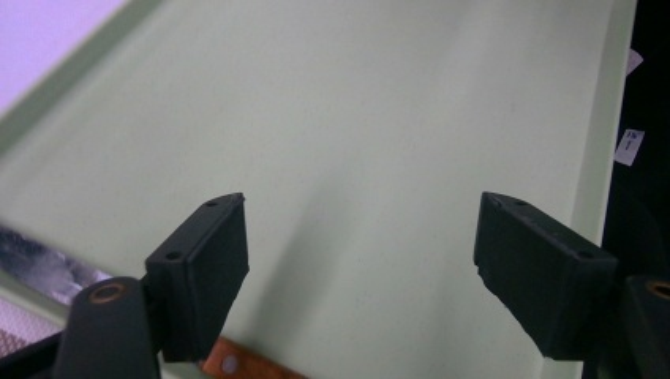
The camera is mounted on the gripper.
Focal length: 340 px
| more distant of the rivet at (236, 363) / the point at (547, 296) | rivet at (236, 363) |
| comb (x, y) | No comb in this image |
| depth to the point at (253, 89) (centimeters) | 18.5 |
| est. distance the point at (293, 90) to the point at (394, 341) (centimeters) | 13.8 |
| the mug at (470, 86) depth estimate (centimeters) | Not found |
